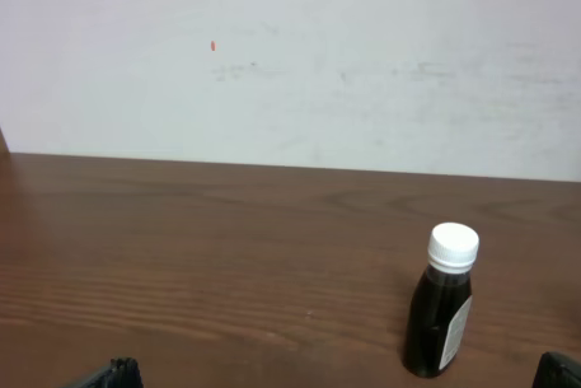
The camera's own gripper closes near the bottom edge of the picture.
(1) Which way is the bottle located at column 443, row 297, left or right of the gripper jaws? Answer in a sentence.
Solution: The bottle located at column 443, row 297 is positioned to the gripper's right.
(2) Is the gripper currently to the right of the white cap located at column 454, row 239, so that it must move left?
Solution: No
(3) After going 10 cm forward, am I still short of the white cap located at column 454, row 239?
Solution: Yes
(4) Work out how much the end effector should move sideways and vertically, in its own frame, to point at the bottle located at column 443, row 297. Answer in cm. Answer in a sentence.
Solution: To line the gripper up with the bottle located at column 443, row 297 in its own frame, it should move 7.5 cm right and 8.5 cm down.
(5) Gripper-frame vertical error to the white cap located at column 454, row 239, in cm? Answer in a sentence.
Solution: The gripper's vertical error to the white cap located at column 454, row 239, expressed in its own frame, is 4.6 cm down.
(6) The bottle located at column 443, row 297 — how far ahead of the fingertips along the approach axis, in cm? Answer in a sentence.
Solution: The along-axis distance from the fingertips to the bottle located at column 443, row 297 works out to 15.1 cm.
